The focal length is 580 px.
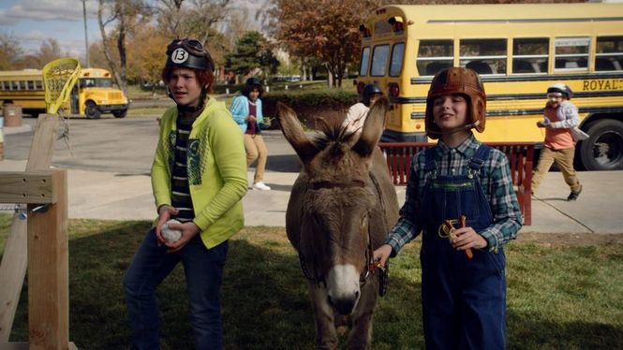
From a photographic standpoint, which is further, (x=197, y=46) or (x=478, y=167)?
(x=197, y=46)

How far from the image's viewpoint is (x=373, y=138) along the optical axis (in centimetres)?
313

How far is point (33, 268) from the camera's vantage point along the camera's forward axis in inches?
107

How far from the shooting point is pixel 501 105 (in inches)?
476

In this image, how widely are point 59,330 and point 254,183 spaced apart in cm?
820

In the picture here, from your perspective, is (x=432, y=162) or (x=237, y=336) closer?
(x=432, y=162)

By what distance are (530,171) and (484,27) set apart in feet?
16.0

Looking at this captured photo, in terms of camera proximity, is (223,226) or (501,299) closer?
(501,299)

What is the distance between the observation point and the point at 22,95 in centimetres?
3441

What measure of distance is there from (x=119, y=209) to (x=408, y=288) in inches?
220

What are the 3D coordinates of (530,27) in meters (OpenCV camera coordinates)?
(4.56, -3.07, 11.99)

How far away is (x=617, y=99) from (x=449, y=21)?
160 inches

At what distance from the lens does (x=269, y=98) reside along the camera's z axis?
82.4 ft

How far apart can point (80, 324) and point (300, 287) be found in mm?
2050

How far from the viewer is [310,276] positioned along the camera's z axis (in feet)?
11.5

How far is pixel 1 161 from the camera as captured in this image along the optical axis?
589 inches

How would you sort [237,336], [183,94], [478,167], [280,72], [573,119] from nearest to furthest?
[478,167] < [183,94] < [237,336] < [573,119] < [280,72]

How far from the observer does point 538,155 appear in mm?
12789

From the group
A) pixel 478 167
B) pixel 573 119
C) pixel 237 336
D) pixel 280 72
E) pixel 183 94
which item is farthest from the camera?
pixel 280 72

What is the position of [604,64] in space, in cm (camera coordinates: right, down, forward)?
(624, -236, 1229)

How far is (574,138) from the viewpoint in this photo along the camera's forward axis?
965cm

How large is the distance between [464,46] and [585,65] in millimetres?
2693

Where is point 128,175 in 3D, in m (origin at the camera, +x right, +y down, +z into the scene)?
(-4.11, 0.01, 12.99)
